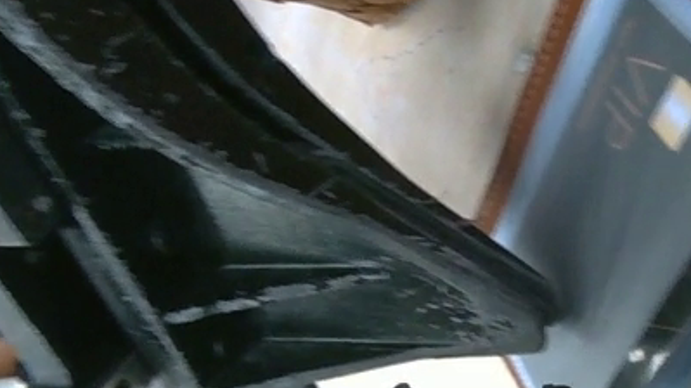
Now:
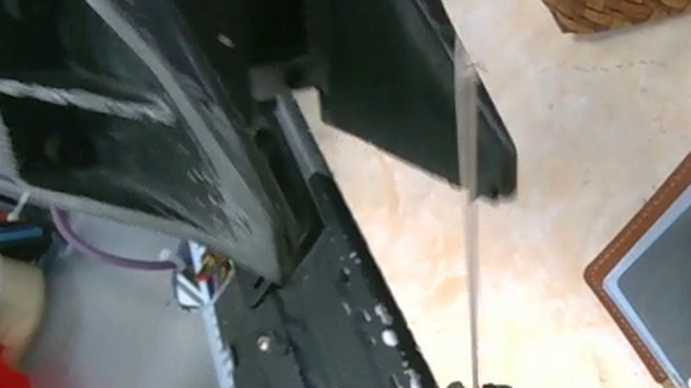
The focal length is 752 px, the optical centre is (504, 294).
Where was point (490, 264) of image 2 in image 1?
hidden
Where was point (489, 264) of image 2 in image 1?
hidden
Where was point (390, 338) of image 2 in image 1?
out of view
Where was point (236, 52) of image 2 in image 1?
moved
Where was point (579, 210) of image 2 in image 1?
hidden
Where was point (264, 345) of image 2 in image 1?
out of view
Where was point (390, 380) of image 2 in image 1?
out of view
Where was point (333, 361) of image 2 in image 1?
out of view
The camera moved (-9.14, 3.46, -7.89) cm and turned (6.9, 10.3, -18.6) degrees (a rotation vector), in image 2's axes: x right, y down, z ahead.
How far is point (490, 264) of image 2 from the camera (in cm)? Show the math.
Match in image 1: hidden, so can't triangulate
Depth ≈ 32.9 cm
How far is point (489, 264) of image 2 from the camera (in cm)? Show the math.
Match in image 1: hidden, so can't triangulate
Depth ≈ 32.9 cm
